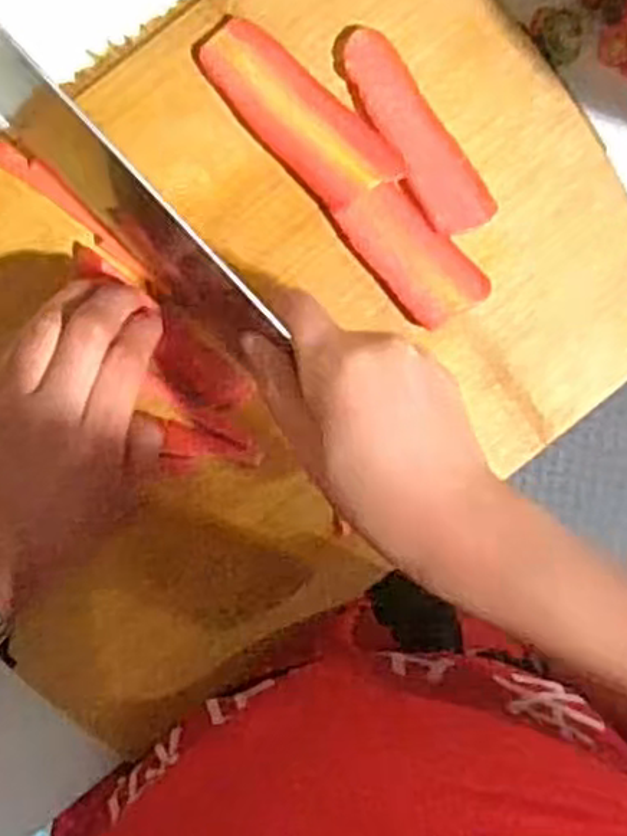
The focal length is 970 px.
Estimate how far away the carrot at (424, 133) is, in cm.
46.5
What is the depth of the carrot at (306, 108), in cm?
45.2
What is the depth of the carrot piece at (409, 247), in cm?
47.2
